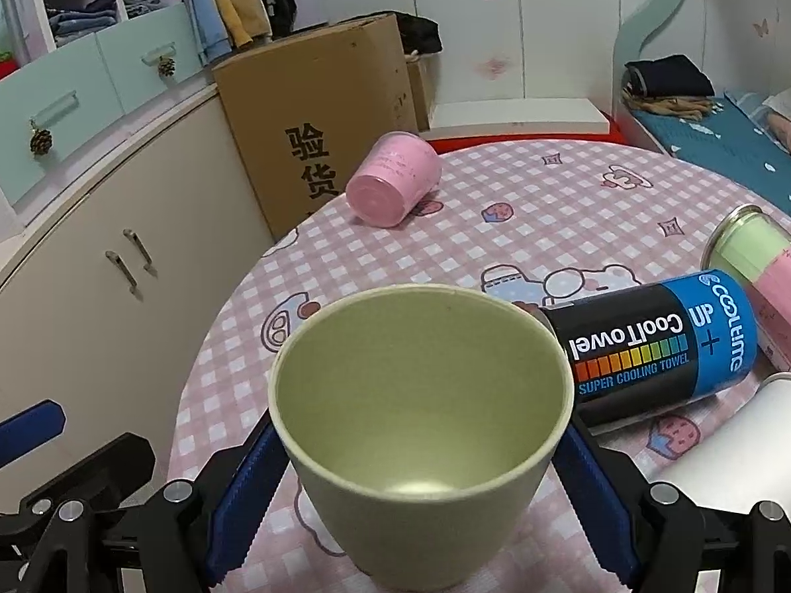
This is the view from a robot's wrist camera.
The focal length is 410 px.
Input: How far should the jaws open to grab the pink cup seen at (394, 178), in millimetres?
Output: 60 mm.
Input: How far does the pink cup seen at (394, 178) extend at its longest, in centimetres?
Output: 9.0 cm.
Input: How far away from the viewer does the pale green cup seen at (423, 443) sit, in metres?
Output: 0.147 m.
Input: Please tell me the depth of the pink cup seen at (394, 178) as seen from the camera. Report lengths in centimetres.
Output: 31.8 cm.
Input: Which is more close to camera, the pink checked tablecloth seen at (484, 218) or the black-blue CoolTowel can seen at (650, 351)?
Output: The black-blue CoolTowel can.
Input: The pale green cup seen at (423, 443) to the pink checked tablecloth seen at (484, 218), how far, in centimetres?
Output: 23.3 cm.
